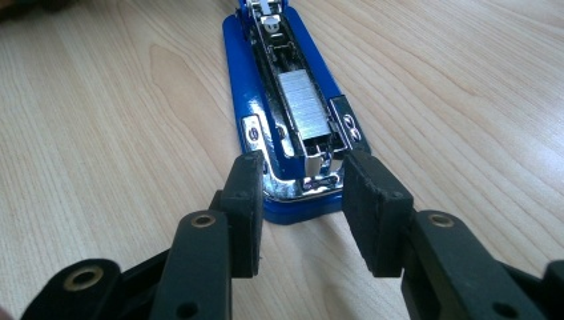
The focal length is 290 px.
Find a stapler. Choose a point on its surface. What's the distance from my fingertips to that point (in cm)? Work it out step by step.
Where the fingertips would meet: pixel (304, 181), depth ~ 11.2 cm
Stapler: pixel (297, 120), depth ~ 11.7 cm
Forward = object depth - fingertip depth = 11.7 - 11.2 = 0.5 cm
Right of the fingertips ~ -0.2 cm
Down from the fingertips ~ -2.4 cm
Distance = sqrt(forward**2 + right**2 + down**2) = sqrt(0.5**2 + (-0.2)**2 + (-2.4)**2) = 2.5 cm
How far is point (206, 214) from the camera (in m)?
0.07
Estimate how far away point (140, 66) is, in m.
0.18
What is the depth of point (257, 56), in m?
0.15
